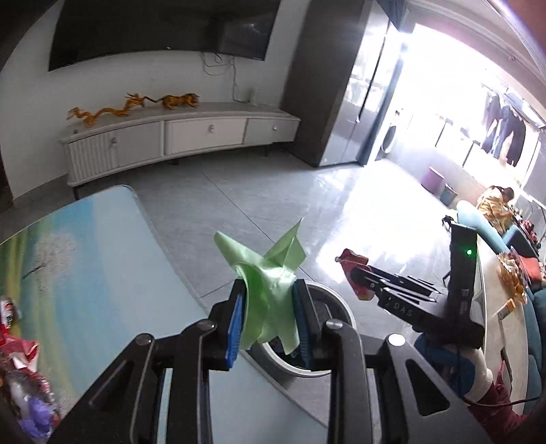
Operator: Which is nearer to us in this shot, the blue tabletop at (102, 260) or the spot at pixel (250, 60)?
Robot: blue tabletop at (102, 260)
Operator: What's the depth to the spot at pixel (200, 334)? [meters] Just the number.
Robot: 0.066
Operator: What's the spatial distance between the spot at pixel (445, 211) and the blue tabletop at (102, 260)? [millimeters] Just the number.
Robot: 3775
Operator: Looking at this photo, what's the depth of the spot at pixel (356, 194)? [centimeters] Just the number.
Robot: 170.1
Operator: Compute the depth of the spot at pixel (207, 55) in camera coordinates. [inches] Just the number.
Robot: 41.3
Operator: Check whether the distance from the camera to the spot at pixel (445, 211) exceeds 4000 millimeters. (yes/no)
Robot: no
